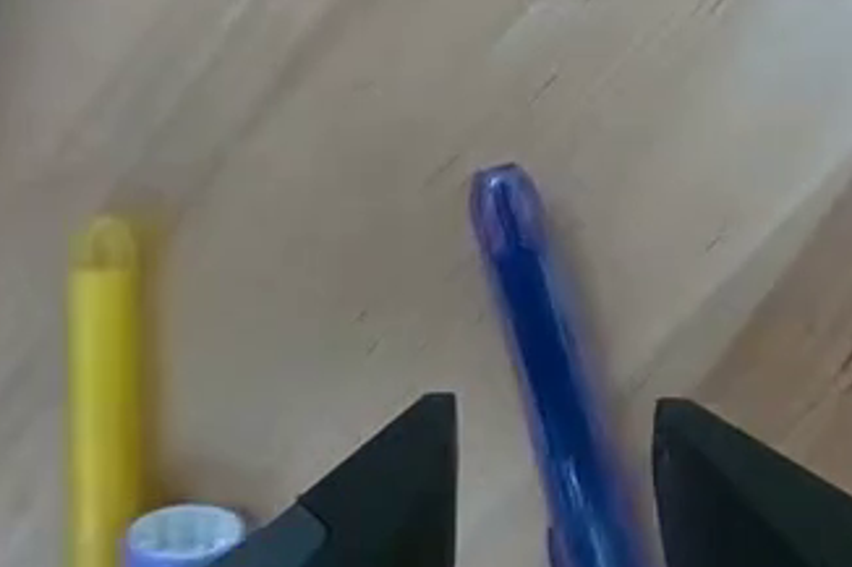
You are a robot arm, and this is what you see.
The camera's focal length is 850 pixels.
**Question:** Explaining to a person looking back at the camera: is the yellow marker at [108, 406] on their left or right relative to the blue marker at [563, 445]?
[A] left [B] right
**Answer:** B

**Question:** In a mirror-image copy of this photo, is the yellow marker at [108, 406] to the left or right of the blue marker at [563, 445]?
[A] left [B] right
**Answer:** B

